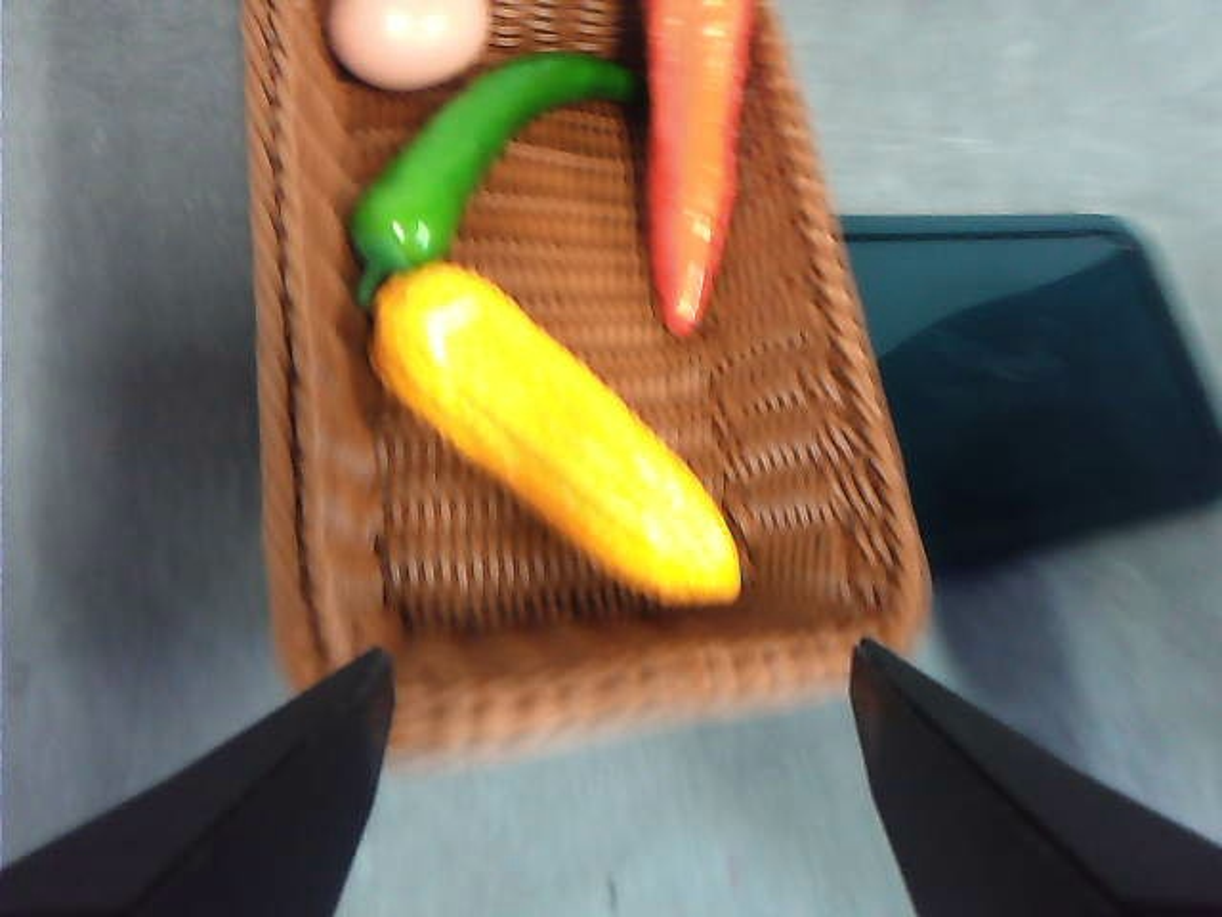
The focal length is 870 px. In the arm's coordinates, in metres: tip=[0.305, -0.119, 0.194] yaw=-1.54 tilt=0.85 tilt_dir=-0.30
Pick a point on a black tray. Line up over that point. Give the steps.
Black tray: at (1032, 383)
Where the gripper would land: (479, 753)
Offset right in the picture ≈ 0.269 m
Offset up in the picture ≈ 0.186 m
Picture right, in the arm's axes = (cos(yaw), sin(yaw)) = (cos(-1.54), sin(-1.54)) = (0.031, -1.000)
Picture up, in the arm's axes = (-sin(yaw), cos(yaw)) = (1.000, 0.031)
Move = offset right × picture right + offset up × picture up = 0.269 × (0.031, -1.000) + 0.186 × (1.000, 0.031) = (0.194, -0.263) m
Goal = tip + move = (0.305, -0.119) + (0.194, -0.263) = (0.499, -0.382) m
Distance to move = √(0.194² + (-0.263)²) = 0.327 m
Lined up before moving (within 0.02 m)? 0.327 ≥ 0.02, so no
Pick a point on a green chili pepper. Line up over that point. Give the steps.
Green chili pepper: at (461, 161)
Where the gripper would land: (479, 753)
Offset right in the picture ≈ -0.018 m
Offset up in the picture ≈ 0.196 m
Picture right, in the arm's axes = (cos(yaw), sin(yaw)) = (cos(-1.54), sin(-1.54)) = (0.031, -1.000)
Picture up, in the arm's axes = (-sin(yaw), cos(yaw)) = (1.000, 0.031)
Move = offset right × picture right + offset up × picture up = -0.018 × (0.031, -1.000) + 0.196 × (1.000, 0.031) = (0.195, 0.024) m
Goal = tip + move = (0.305, -0.119) + (0.195, 0.024) = (0.500, -0.095) m
Distance to move = √(0.195² + 0.024²) = 0.196 m
Lined up before moving (within 0.02 m)? 0.196 ≥ 0.02, so no
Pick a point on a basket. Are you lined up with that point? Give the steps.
Basket: at (802, 440)
Where the gripper would land: (479, 753)
Offset right in the picture ≈ 0.111 m
Offset up in the picture ≈ 0.112 m
Picture right, in the arm's axes = (cos(yaw), sin(yaw)) = (cos(-1.54), sin(-1.54)) = (0.031, -1.000)
Picture up, in the arm's axes = (-sin(yaw), cos(yaw)) = (1.000, 0.031)
Move = offset right × picture right + offset up × picture up = 0.111 × (0.031, -1.000) + 0.112 × (1.000, 0.031) = (0.115, -0.108) m
Goal = tip + move = (0.305, -0.119) + (0.115, -0.108) = (0.420, -0.227) m
Distance to move = √(0.115² + (-0.108)²) = 0.158 m
Lined up (within 0.02 m)? 0.158 ≥ 0.02, so no
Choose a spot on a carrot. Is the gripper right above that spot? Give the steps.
Carrot: at (697, 144)
Where the gripper would land: (479, 753)
Offset right in the picture ≈ 0.068 m
Offset up in the picture ≈ 0.221 m
Picture right, in the arm's axes = (cos(yaw), sin(yaw)) = (cos(-1.54), sin(-1.54)) = (0.031, -1.000)
Picture up, in the arm's axes = (-sin(yaw), cos(yaw)) = (1.000, 0.031)
Move = offset right × picture right + offset up × picture up = 0.068 × (0.031, -1.000) + 0.221 × (1.000, 0.031) = (0.223, -0.061) m
Goal = tip + move = (0.305, -0.119) + (0.223, -0.061) = (0.528, -0.180) m
Distance to move = √(0.223² + (-0.061)²) = 0.231 m
Lined up (within 0.02 m)? 0.231 ≥ 0.02, so no
